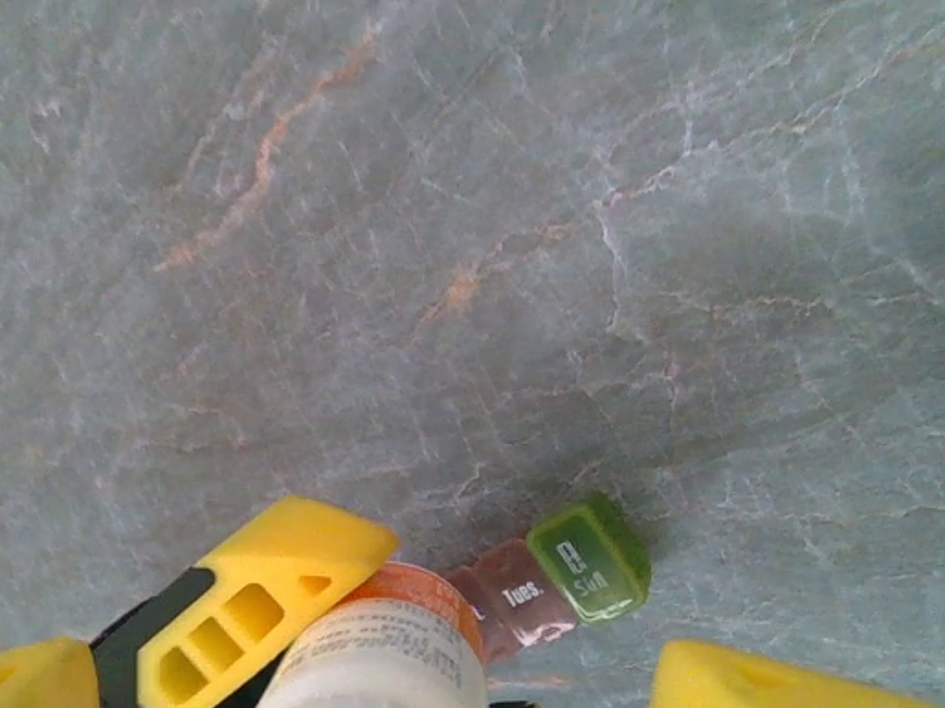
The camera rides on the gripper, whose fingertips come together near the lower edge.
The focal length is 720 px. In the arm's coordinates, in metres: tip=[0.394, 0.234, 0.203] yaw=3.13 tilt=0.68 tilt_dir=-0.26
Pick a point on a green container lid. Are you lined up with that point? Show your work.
Green container lid: pixel (588, 549)
Where the gripper would land if lowered straight down: (722, 381)
Gap right in the image ≈ -0.030 m
Gap up in the image ≈ -0.060 m
Image right, in the arm's axes = (cos(yaw), sin(yaw)) = (cos(3.13), sin(3.13)) = (-1.000, 0.012)
Image up, in the arm's axes = (-sin(yaw), cos(yaw)) = (-0.012, -1.000)
Move = gap right · image right + gap up · image up = -0.030 · (-1.000, 0.012) + (-0.060) · (-0.012, -1.000) = (0.031, 0.060) m
Goal = tip + move = (0.394, 0.234) + (0.031, 0.060) = (0.425, 0.294) m
Distance to move = √(0.031² + 0.060²) = 0.068 m
Lined up (within 0.02 m)? 0.068 ≥ 0.02, so no
